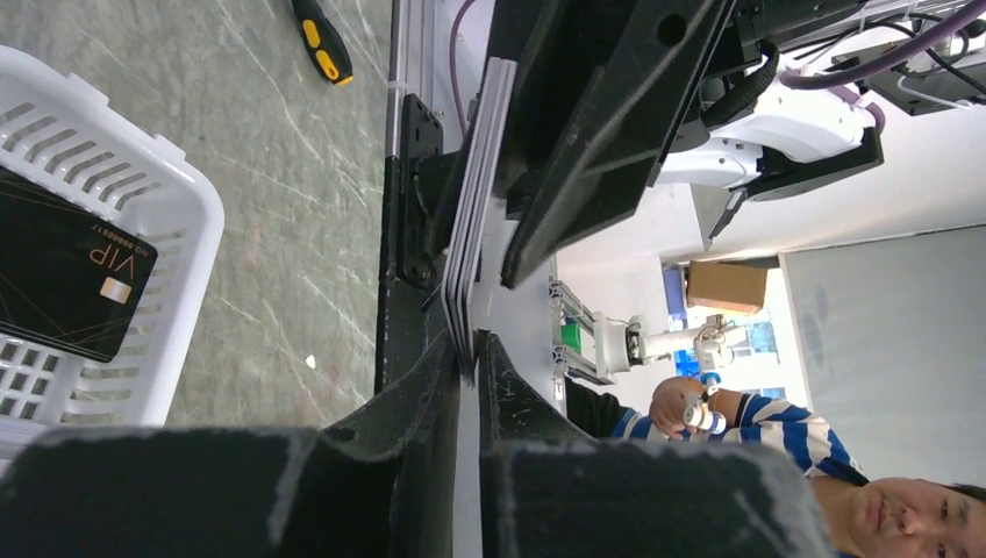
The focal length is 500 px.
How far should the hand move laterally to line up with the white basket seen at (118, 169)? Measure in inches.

Left 6 in

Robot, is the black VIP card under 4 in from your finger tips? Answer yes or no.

No

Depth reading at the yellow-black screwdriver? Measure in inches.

About 15 in

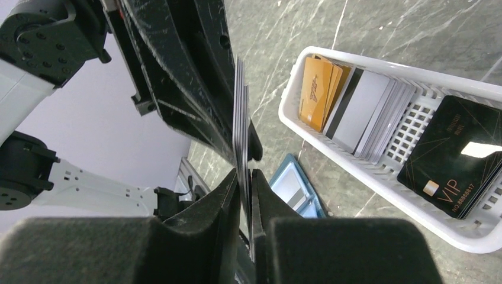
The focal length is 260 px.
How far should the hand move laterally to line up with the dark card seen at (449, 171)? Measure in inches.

Right 6 in

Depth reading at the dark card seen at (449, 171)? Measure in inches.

About 8 in

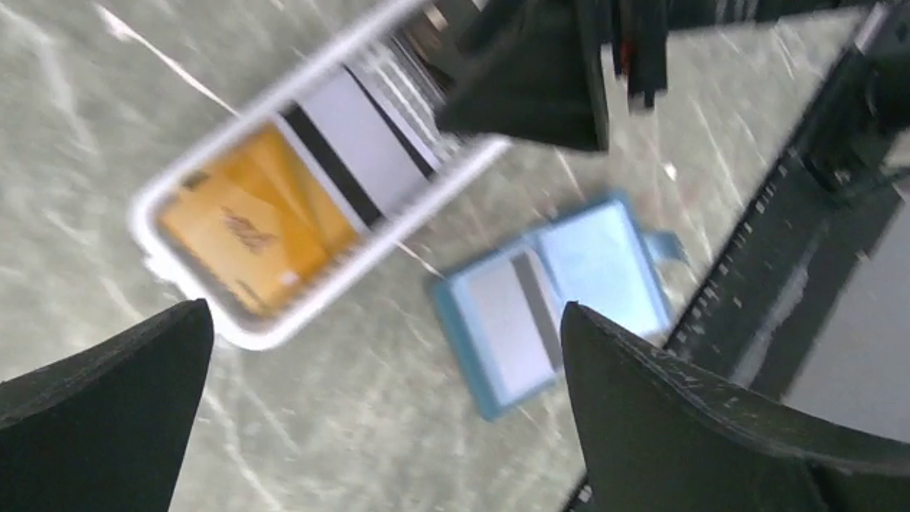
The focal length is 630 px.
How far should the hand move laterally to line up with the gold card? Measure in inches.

Left 3 in

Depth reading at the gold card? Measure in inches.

About 13 in

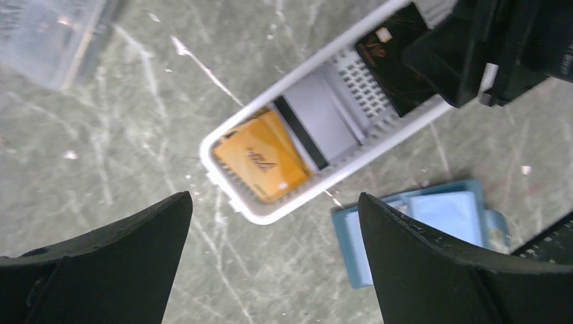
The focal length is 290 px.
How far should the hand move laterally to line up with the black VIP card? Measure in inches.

Right 4 in

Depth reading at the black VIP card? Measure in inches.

About 11 in

